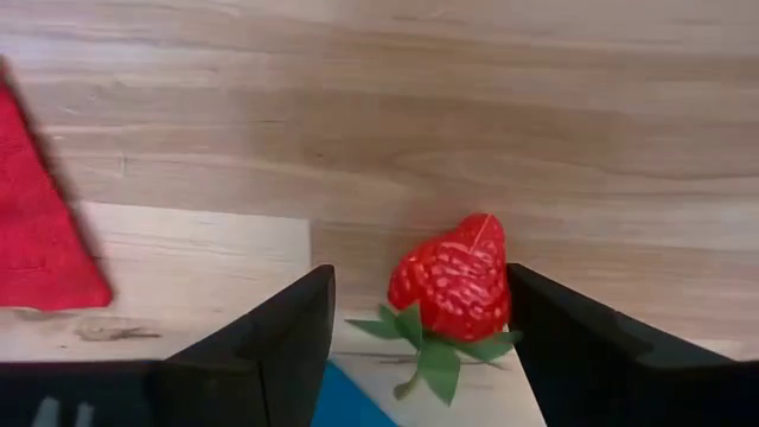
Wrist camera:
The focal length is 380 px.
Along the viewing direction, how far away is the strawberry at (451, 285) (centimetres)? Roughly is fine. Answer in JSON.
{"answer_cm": 9}

